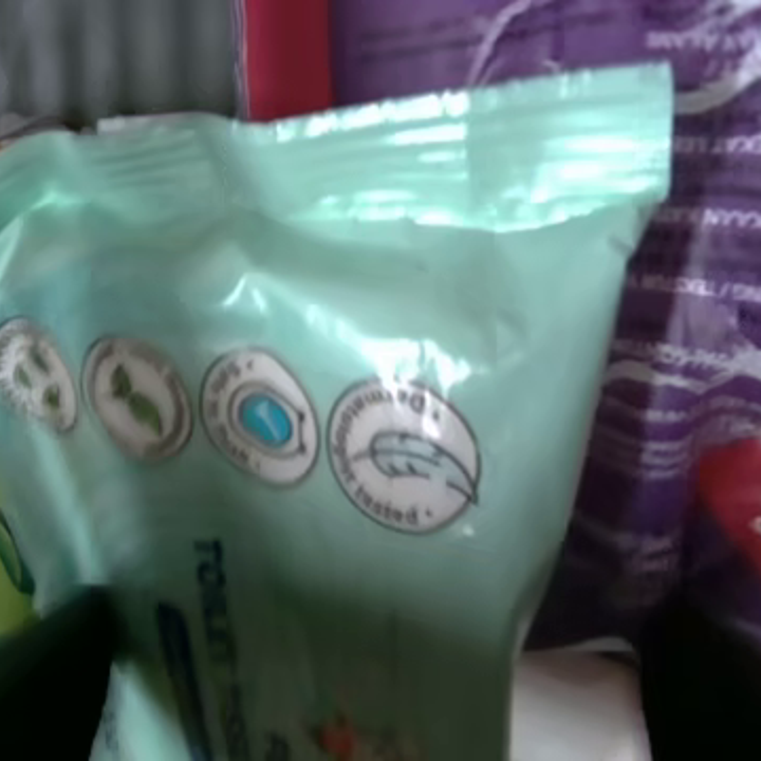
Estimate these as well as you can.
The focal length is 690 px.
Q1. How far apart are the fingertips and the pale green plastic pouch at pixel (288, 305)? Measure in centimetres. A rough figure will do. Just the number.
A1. 5

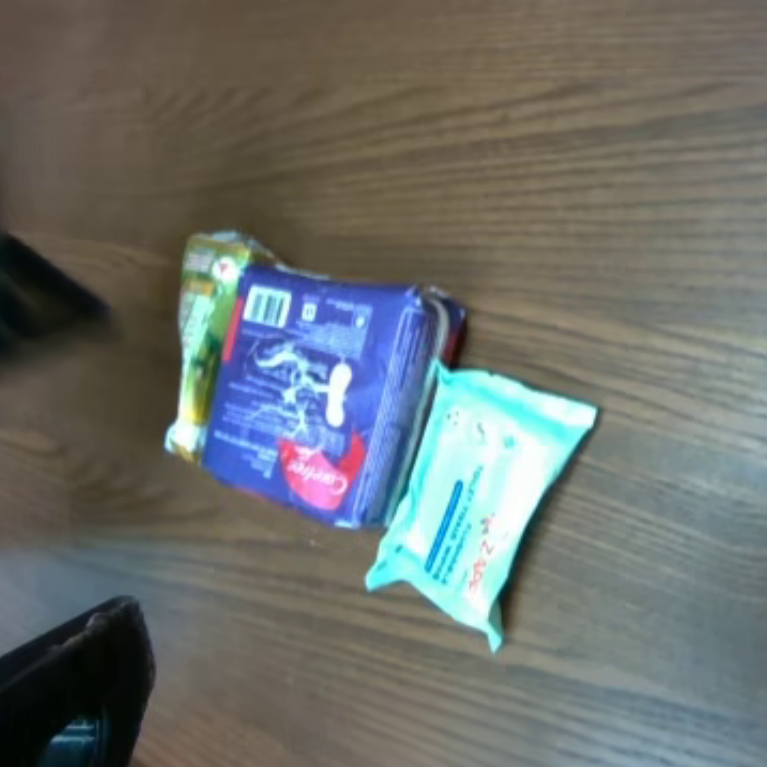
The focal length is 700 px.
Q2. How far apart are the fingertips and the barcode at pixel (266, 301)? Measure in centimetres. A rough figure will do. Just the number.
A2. 32

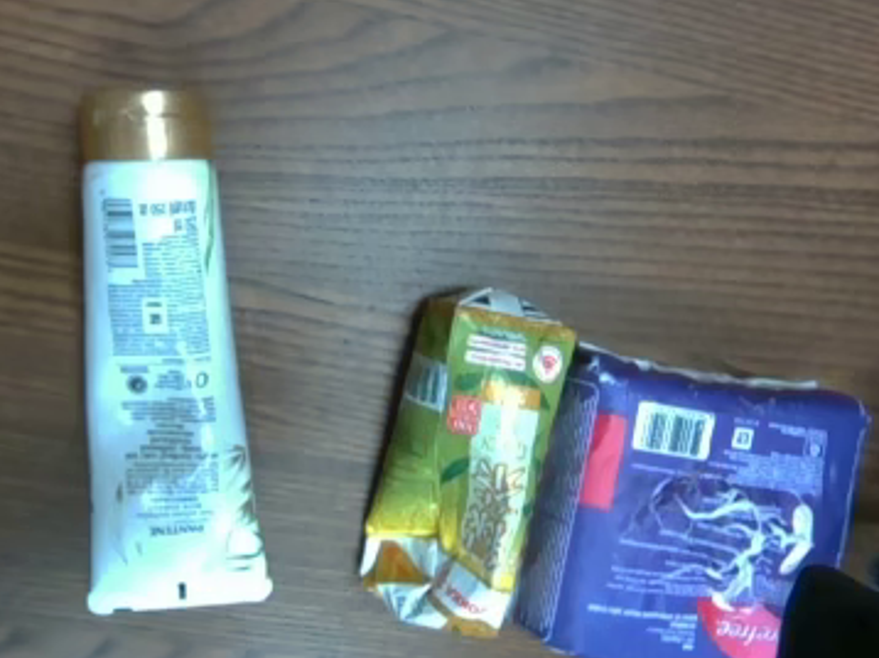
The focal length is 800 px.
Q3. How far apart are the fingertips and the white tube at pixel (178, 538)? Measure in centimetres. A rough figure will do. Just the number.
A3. 24

